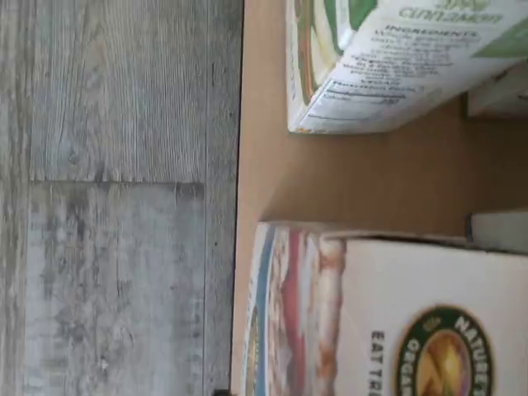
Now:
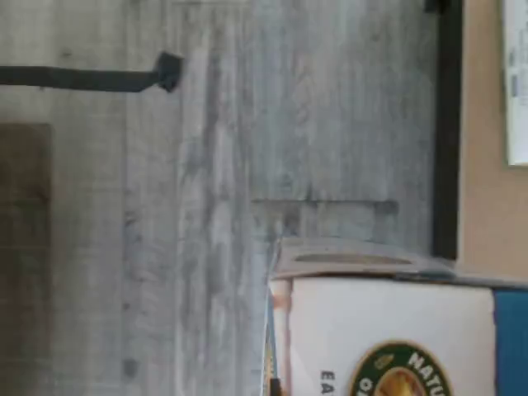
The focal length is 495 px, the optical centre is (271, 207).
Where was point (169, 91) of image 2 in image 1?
out of view
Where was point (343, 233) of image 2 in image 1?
[140, 220]
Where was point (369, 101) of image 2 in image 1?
[172, 65]
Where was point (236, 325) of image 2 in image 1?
[6, 331]
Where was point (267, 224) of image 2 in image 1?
[47, 210]
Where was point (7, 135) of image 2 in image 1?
out of view
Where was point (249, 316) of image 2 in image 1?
[22, 320]
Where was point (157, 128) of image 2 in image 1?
out of view
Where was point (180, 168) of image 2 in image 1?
out of view
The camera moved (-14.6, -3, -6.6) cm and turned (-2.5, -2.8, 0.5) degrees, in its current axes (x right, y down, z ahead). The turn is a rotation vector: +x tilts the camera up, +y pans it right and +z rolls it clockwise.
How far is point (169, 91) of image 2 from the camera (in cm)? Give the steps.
Same point in image 1: out of view, so can't triangulate
Depth ≈ 45.4 cm
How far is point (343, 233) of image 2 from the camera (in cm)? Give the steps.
Same point in image 1: (140, 220)
Lens distortion: small
Without the rotation = (140, 220) rotated by (2.5, 2.8, -0.5) degrees = (166, 199)
Shift in x = 166 − 343 = -177 px
Pixels from centre = 166 − 271 = -105 px
Depth = (focal length × move right − pixels from centre × move ahead) / shift = (495 × (-14.6) − (-105) × (-6.6)) / (-177) = (-7227 − 693) / (-177) = -7920 / (-177) = 44.7 cm
